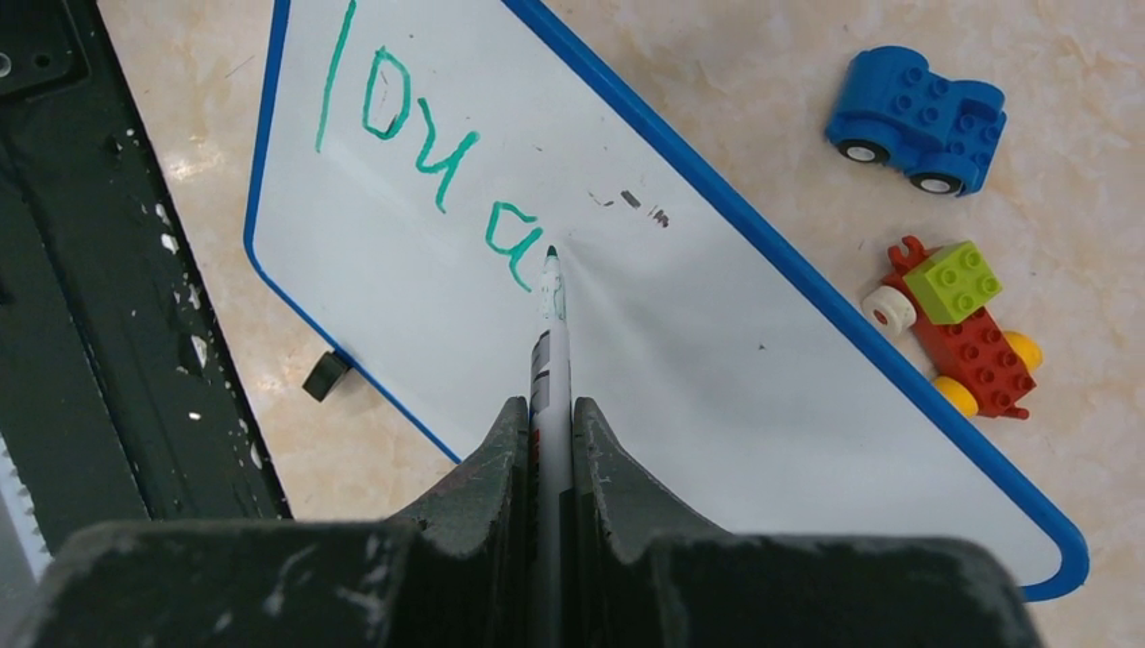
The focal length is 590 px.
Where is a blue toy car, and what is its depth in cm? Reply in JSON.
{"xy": [916, 122], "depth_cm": 30.9}
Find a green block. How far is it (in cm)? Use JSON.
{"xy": [952, 282], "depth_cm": 29.6}
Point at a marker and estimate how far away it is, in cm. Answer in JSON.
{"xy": [550, 392], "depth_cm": 13.2}
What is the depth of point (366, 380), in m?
0.326
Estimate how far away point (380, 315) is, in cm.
26.3
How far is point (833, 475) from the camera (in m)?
0.185
